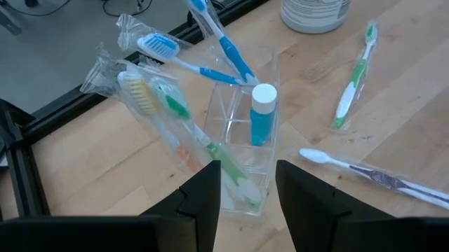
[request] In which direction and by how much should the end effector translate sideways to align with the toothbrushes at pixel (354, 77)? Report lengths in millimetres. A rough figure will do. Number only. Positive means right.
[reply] 161
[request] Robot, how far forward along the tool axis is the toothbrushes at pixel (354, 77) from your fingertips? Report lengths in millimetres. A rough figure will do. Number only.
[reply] 212
